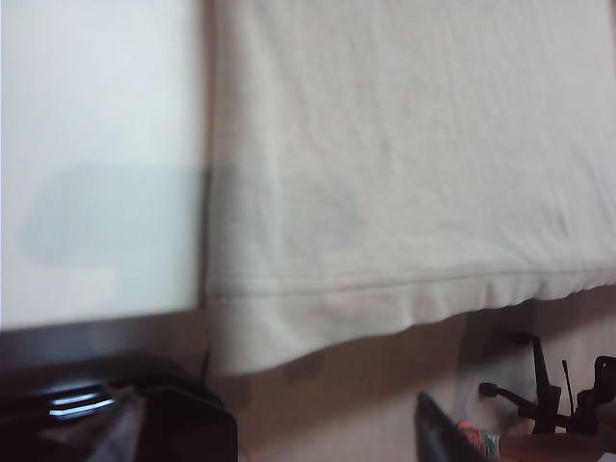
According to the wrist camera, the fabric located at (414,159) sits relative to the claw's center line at 1.4 cm up.
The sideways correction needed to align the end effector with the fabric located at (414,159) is 5.1 cm right.
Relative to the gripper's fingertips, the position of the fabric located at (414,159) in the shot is higher.
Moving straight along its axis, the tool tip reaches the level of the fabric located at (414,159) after 12.0 cm.
